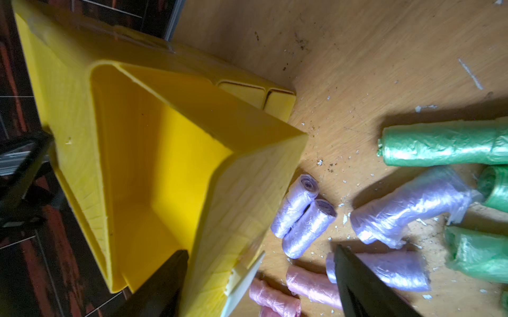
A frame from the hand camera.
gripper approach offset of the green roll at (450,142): 8.2 cm.
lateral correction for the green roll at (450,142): Right.
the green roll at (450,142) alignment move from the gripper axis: 16.6 cm right / 3.0 cm up.
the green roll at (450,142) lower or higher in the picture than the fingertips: Higher.
